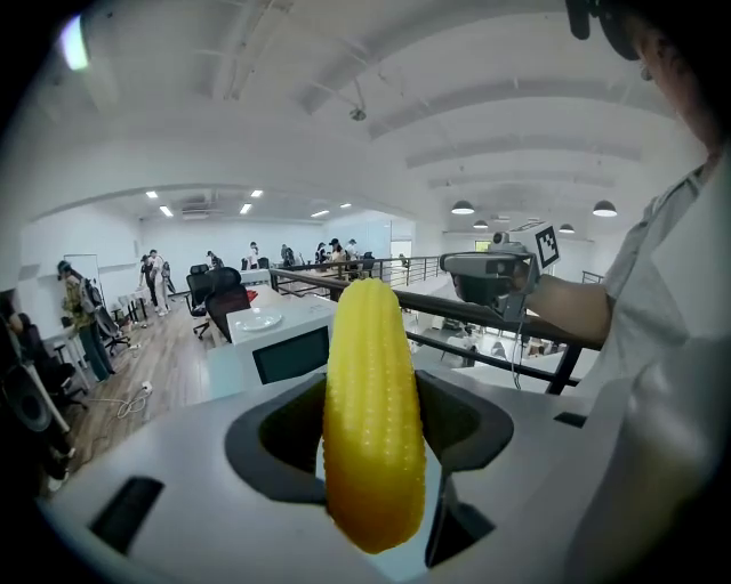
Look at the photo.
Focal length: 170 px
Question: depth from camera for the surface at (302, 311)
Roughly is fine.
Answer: Depth: 0.6 m.

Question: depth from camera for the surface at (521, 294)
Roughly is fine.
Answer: Depth: 0.2 m.

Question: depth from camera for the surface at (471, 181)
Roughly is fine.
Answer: Depth: 4.2 m.

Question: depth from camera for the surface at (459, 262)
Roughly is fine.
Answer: Depth: 0.2 m.

